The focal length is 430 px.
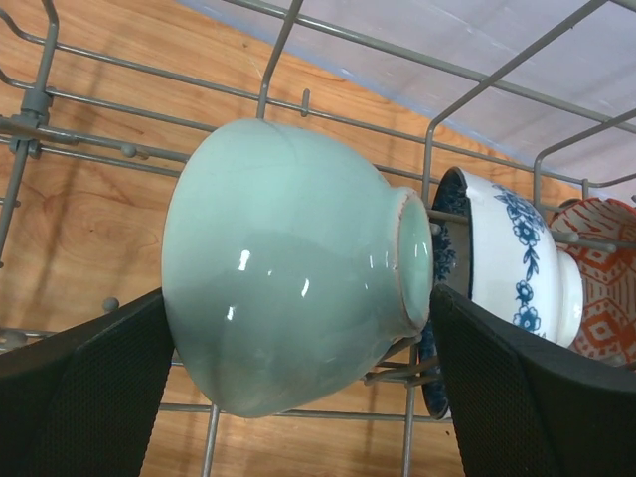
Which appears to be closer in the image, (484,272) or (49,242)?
(484,272)

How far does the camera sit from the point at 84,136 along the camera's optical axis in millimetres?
210

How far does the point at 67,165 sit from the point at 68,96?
4.0 cm

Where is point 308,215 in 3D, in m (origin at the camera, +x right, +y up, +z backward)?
(-0.003, 0.007, -0.121)

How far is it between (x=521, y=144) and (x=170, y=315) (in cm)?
30.2

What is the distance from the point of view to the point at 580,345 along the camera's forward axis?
0.258 meters

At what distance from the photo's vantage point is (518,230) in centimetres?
16.4

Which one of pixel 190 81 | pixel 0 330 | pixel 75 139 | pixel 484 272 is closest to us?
pixel 484 272

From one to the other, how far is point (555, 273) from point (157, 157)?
21.0 cm

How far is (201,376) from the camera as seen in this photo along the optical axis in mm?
124

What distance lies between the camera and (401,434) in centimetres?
27.7

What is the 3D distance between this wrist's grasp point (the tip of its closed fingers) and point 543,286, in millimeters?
90

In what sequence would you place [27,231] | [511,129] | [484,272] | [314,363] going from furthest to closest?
[511,129], [27,231], [484,272], [314,363]

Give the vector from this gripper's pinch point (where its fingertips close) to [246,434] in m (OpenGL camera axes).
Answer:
(-0.037, -0.095, -0.098)

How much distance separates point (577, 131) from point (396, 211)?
24.0cm

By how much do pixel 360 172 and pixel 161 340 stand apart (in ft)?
0.265

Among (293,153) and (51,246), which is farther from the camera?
(51,246)

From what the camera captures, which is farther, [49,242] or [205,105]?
[205,105]

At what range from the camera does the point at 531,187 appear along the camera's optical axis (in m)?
0.344

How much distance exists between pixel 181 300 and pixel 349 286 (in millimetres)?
47

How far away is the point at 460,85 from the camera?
29.1cm

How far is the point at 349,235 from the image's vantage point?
12.5cm

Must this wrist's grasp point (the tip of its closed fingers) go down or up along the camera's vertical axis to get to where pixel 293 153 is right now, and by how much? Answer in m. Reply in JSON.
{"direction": "up", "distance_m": 0.045}

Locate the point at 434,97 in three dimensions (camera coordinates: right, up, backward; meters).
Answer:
(0.085, 0.102, -0.308)

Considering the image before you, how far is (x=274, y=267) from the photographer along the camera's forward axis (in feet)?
0.377

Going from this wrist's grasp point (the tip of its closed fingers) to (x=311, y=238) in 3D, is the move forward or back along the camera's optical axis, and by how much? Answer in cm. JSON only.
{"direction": "back", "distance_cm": 3.0}

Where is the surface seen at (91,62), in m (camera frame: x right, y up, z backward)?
(-0.137, 0.107, -0.258)
